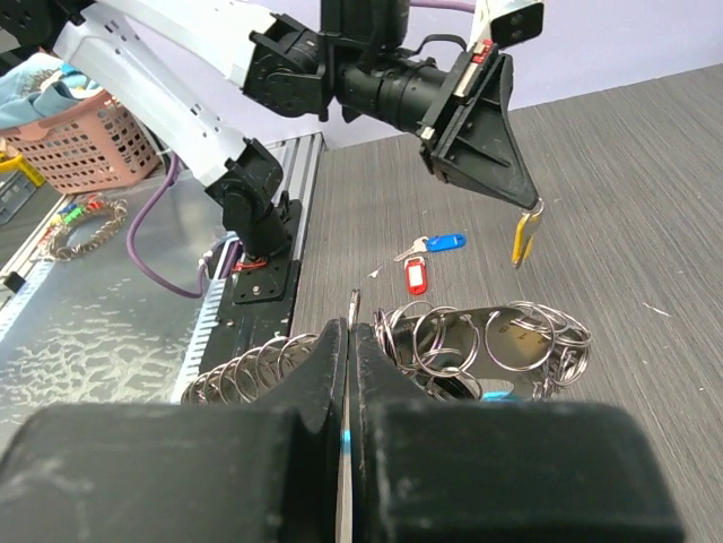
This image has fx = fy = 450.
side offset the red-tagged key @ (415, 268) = right: 7.2 cm
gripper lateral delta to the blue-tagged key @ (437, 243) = right: 10.3 cm
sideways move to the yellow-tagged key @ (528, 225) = right: 14.2 cm
